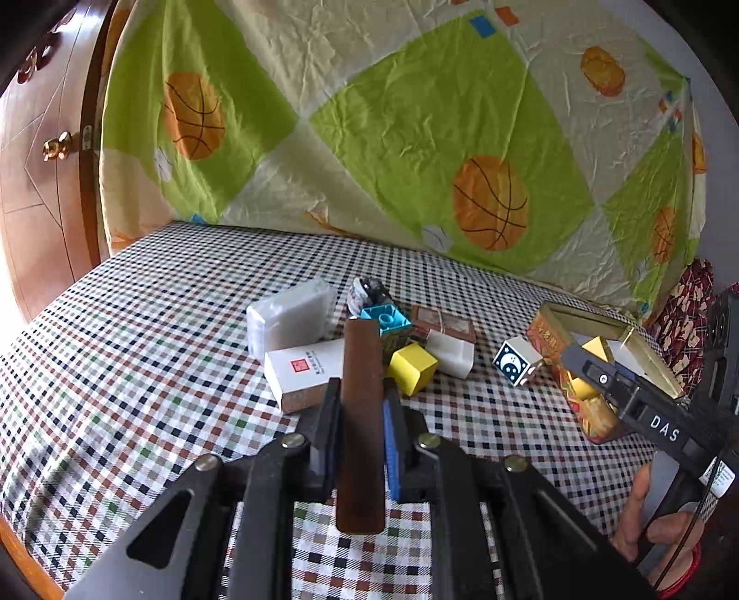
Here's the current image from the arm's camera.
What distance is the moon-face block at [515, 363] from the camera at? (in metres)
around 0.250 metres
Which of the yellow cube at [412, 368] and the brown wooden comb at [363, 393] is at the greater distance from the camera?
the yellow cube
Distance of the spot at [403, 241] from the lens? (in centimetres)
around 48.4 centimetres
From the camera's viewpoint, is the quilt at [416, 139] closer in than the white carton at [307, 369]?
no
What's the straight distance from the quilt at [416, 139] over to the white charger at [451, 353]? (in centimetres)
around 31.3 centimetres
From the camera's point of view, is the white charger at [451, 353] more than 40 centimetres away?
no
